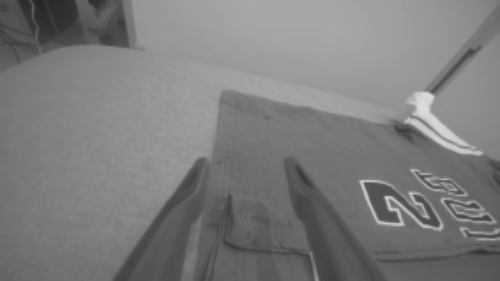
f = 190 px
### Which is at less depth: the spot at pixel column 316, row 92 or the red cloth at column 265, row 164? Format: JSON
{"estimate": "red cloth at column 265, row 164"}

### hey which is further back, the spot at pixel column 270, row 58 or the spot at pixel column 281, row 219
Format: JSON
{"estimate": "spot at pixel column 270, row 58"}

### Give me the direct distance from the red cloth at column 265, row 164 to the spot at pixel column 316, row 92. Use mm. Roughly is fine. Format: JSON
{"estimate_mm": 218}

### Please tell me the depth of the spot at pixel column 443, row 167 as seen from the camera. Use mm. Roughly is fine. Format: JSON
{"estimate_mm": 239}

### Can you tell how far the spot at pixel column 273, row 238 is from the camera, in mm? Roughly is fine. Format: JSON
{"estimate_mm": 130}

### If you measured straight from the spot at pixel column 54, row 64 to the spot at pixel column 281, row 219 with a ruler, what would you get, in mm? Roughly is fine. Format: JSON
{"estimate_mm": 335}

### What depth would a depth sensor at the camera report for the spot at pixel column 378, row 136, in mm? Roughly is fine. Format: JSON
{"estimate_mm": 250}

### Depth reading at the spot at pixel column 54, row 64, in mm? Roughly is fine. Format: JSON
{"estimate_mm": 234}

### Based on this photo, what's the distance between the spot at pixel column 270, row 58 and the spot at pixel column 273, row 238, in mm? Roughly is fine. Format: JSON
{"estimate_mm": 587}

